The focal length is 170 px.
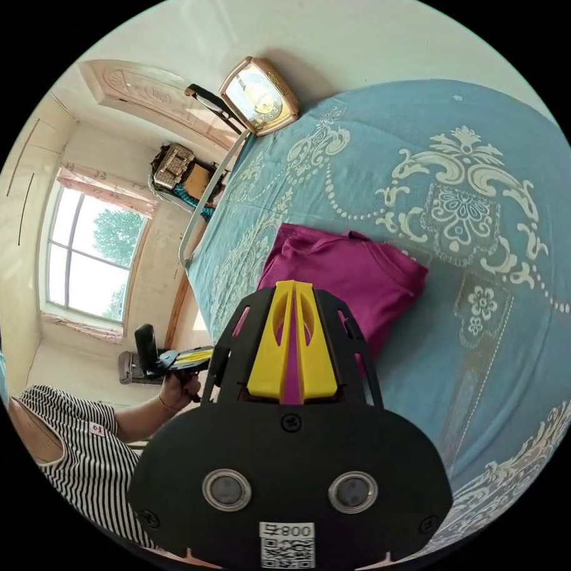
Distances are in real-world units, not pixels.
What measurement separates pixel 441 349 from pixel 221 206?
1.283 meters

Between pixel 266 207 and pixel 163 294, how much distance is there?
437.2cm

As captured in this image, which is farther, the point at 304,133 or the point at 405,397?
the point at 304,133

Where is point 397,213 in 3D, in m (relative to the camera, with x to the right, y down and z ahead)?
(0.223, -0.145, 0.288)

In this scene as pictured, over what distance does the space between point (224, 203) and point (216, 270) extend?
1.678ft

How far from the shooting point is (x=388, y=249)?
0.243m

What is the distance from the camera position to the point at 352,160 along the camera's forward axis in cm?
39.9

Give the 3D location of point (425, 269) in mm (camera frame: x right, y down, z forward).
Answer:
(200, -23, 202)

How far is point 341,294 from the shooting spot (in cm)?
31.1

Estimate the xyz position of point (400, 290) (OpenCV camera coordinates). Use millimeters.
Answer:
(171, 7, 225)

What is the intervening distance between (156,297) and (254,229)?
14.343 feet

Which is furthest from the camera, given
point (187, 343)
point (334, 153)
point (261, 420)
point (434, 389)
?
point (187, 343)

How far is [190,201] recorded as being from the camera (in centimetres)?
265.6

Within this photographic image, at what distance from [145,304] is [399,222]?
5000 mm

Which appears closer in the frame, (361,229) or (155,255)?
(361,229)

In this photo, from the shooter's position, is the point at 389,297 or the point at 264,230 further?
the point at 264,230

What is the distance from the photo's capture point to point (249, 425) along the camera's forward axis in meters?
0.044

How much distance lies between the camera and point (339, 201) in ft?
1.328

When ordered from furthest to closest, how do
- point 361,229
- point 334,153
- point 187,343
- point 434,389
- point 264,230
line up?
1. point 187,343
2. point 264,230
3. point 334,153
4. point 361,229
5. point 434,389

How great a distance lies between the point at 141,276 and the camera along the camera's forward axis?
129.43 inches

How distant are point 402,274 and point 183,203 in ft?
11.585

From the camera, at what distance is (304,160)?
56.2 cm

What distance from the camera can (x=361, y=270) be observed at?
0.925 ft
